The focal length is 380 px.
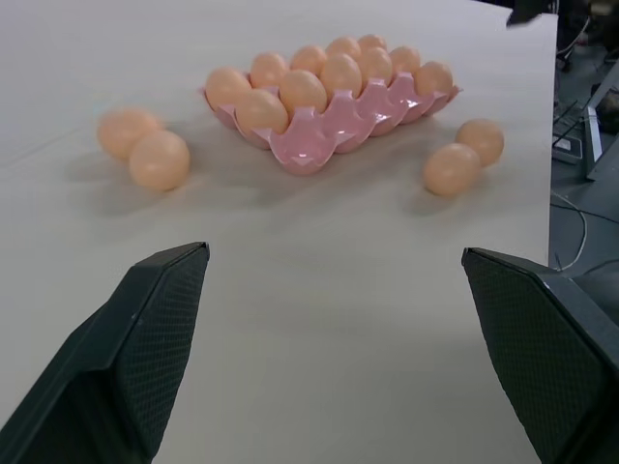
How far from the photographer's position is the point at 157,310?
0.069 meters

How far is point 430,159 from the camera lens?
0.980 feet

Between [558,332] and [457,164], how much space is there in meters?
0.237

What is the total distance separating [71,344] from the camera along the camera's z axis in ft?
0.198

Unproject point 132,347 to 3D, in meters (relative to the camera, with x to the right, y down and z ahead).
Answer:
(-0.028, 0.019, 0.061)

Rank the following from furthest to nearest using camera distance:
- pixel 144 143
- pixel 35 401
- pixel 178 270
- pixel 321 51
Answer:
pixel 321 51
pixel 144 143
pixel 178 270
pixel 35 401

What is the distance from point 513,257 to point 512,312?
1.6 cm

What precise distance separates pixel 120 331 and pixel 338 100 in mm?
279

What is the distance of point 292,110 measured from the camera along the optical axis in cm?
30.3

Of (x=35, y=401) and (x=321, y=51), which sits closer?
(x=35, y=401)

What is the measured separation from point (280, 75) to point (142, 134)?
122 millimetres

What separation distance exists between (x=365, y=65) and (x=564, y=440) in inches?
13.34

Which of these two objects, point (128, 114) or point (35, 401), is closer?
point (35, 401)

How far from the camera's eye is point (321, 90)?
12.06 inches

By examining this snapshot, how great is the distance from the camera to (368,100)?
0.326 meters

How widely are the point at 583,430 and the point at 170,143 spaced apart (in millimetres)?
286

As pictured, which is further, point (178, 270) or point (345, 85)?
point (345, 85)

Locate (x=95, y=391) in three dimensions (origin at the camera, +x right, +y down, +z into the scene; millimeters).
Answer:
(-32, 24, 57)

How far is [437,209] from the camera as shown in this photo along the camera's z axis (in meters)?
0.302

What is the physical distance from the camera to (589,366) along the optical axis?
5.9 centimetres

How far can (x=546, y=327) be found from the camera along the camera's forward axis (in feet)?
0.224

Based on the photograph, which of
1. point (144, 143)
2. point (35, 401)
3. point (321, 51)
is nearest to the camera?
point (35, 401)

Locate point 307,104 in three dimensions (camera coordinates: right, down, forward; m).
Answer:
(-0.002, -0.100, 0.300)
